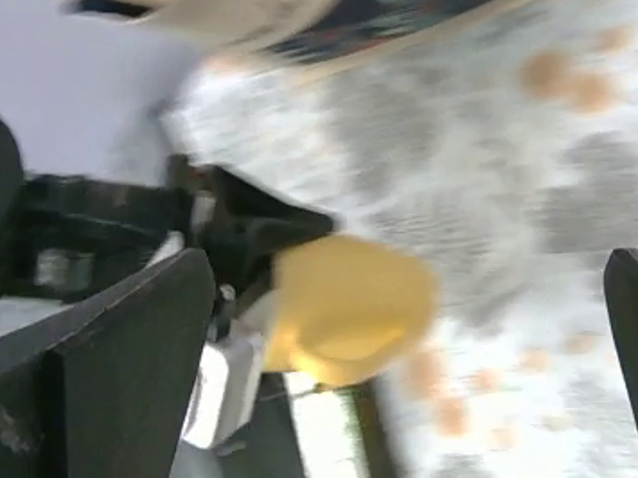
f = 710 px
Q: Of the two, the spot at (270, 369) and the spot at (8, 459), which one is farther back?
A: The spot at (270, 369)
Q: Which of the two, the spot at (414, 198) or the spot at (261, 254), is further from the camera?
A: The spot at (414, 198)
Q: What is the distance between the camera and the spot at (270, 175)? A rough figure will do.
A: Around 70 cm
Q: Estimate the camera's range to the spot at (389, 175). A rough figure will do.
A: Around 58 cm
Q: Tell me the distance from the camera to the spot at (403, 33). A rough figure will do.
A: Around 54 cm
